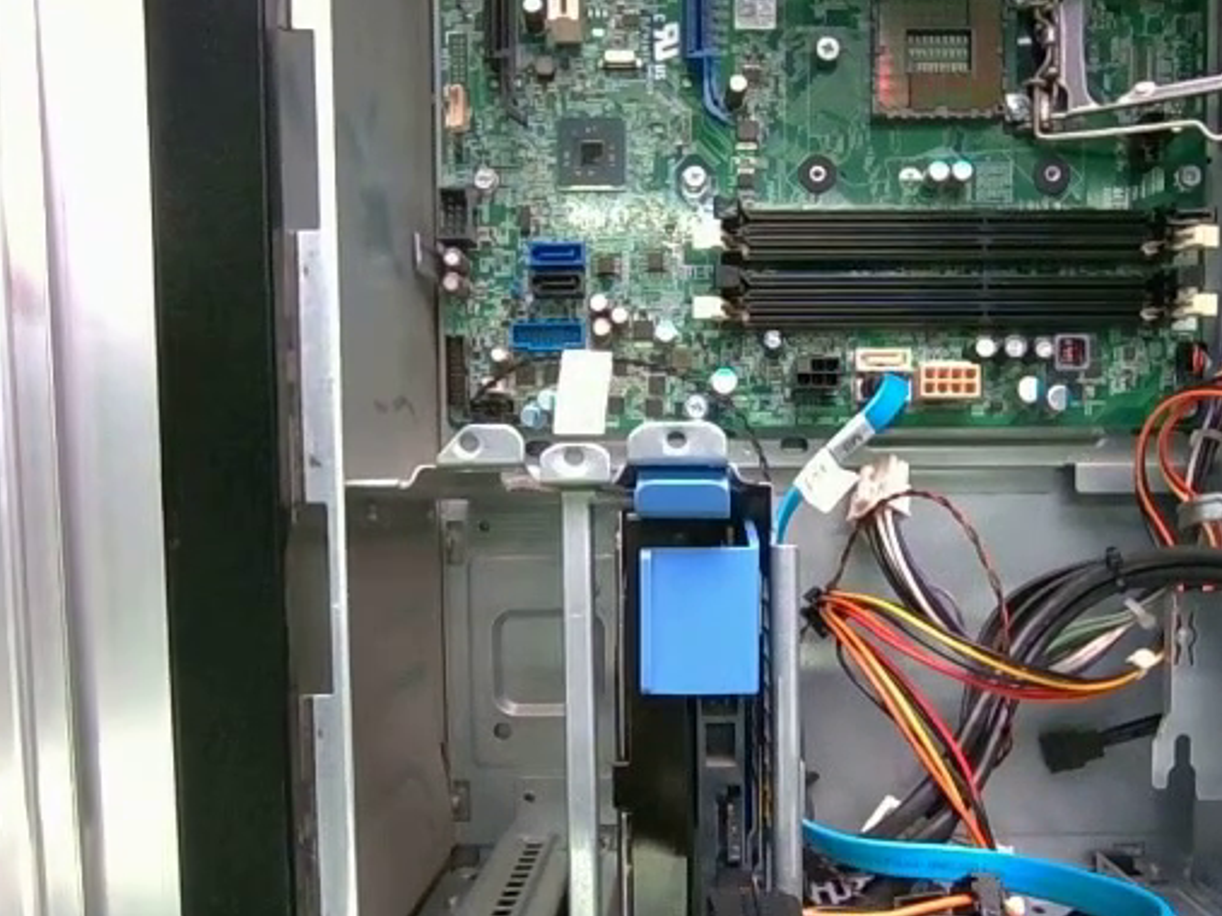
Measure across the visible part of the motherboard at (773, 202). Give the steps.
Physical size ≈ 24.2 cm
Opposite edges: (442, 202), (1203, 202)
Size in pixels = 1203 - 442 = 761 px
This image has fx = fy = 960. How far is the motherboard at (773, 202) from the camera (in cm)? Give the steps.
Depth = focal length · physical size / size in pixels = 960 · 24.2 / 761 = 30.5 cm
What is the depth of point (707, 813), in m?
0.175
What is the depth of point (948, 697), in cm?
30.2
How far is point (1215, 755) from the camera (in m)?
0.271
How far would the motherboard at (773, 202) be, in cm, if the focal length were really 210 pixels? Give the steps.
Depth = focal length · physical size / size in pixels = 210 · 24.2 / 761 = 6.7 cm
